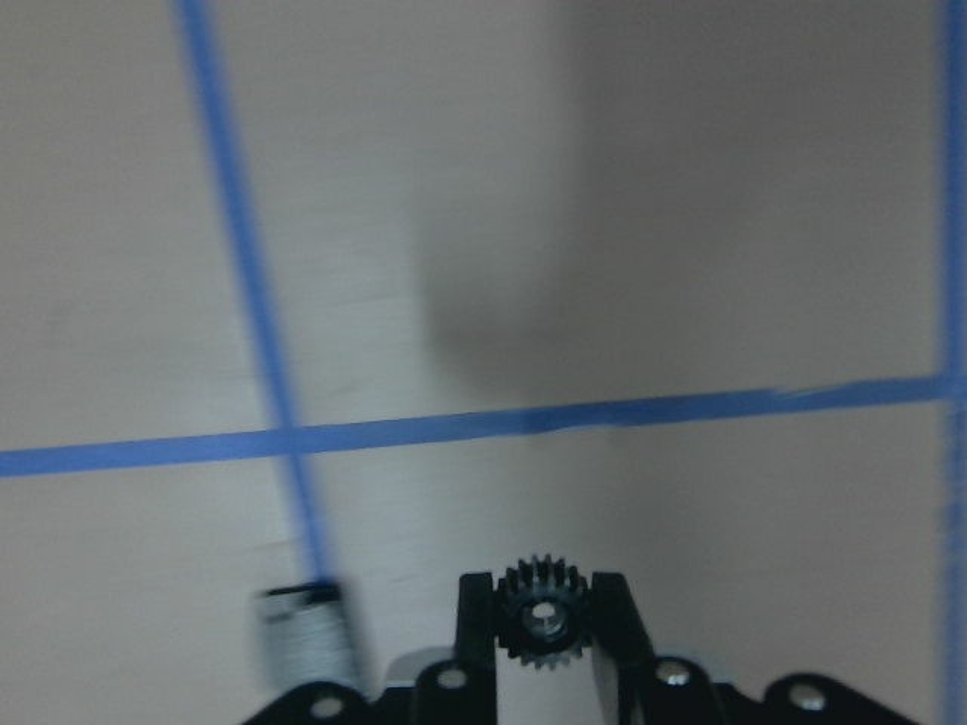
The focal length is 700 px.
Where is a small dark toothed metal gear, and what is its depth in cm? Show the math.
Location: (541, 595)
Endpoints: (498, 614), (587, 609)
Span in the image = √((587 - 498)² + (614 - 609)²) = 89 px
Actual span ≈ 1.8 cm
Distance from the camera = focal length · actual span / span in the image = 700 · 1.8 / 89 = 14.2 cm
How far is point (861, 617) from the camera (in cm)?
27.7
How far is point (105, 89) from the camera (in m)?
0.228
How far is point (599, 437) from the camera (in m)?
0.258
